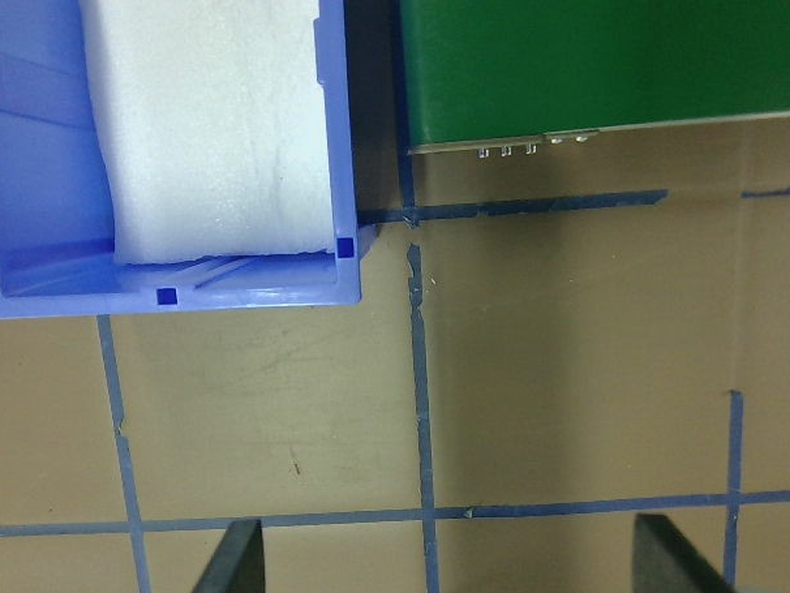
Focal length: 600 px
Q1. Tell me the sideways distance I'd have to cover to line up with the blue bin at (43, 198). [cm] Digits only. Use signs: + is right.
A1. -22.1

Q2. How far is the blue bin beyond where the jaws currently end, along the gripper axis (cm)? Digits only.
A2. 20.5

